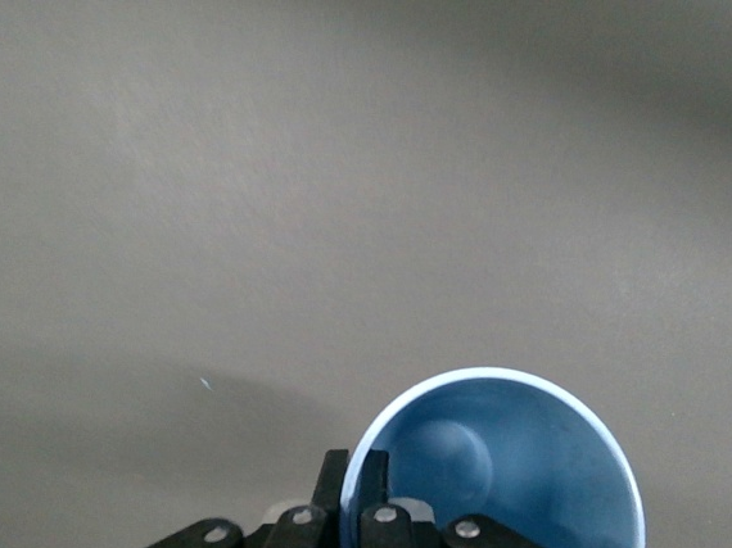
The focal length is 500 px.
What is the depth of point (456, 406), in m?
0.21
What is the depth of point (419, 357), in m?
0.35
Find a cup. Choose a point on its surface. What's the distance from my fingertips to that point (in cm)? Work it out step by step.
Where the fingertips would meet: at (358, 501), depth ≈ 16.4 cm
Cup: at (514, 476), depth ≈ 20.3 cm
Ahead = object depth - fingertip depth = 20.3 - 16.4 = 3.9 cm
Right of the fingertips ≈ 6.1 cm
Down from the fingertips ≈ 0.5 cm
Distance = √(ahead² + right² + down²) = √(3.9² + 6.1² + 0.5²) = 7.3 cm
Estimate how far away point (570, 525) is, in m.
0.17
